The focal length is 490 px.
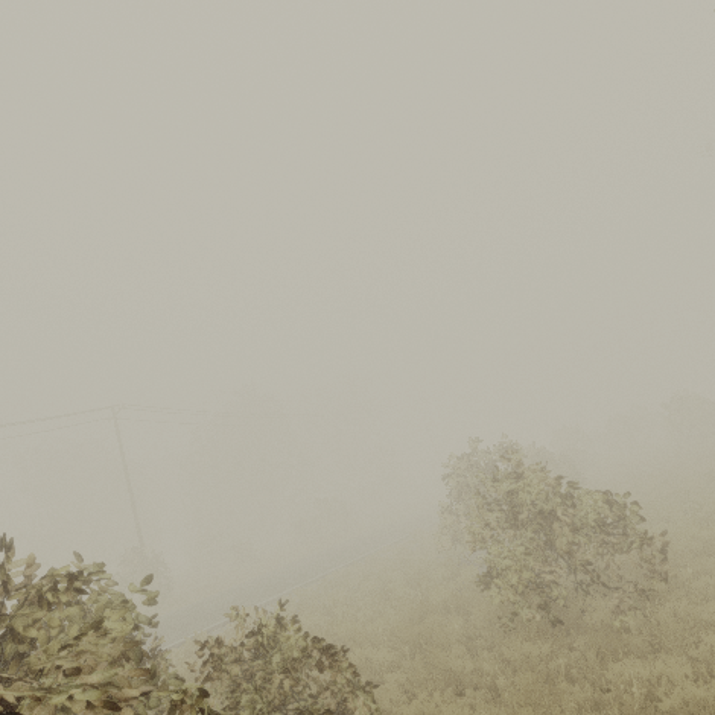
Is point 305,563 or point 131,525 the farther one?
point 131,525

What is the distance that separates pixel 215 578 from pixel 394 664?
79.7 feet

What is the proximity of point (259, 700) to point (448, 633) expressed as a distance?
4.42 m

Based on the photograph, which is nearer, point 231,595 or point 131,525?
point 231,595

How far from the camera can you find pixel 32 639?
396cm

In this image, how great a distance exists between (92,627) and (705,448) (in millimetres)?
29699

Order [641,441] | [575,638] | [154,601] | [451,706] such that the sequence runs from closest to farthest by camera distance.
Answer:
1. [154,601]
2. [451,706]
3. [575,638]
4. [641,441]

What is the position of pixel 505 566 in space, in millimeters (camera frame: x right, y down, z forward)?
(2497, 3584, 7902)

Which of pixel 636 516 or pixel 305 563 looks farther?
pixel 305 563

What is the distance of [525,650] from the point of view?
6385 mm

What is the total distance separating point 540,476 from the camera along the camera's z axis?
8.11 meters

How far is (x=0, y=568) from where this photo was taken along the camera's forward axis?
12.4ft

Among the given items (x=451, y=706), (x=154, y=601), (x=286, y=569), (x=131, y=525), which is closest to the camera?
(x=154, y=601)

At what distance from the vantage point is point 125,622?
423 centimetres

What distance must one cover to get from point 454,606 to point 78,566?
793cm

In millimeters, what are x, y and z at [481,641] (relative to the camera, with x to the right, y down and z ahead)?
(2157, 4995, 8019)

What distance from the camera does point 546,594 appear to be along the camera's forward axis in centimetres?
745

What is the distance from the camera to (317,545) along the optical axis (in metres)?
33.9
